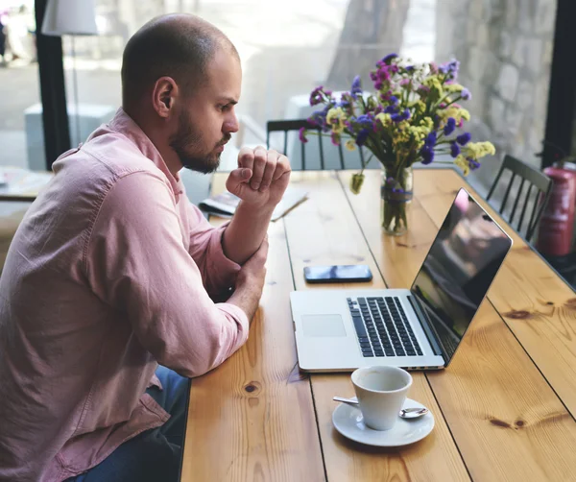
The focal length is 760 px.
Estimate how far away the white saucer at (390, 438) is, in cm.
111.0
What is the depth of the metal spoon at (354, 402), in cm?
114.6
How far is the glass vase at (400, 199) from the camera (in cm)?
197.3
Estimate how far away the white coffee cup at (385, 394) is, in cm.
109.9
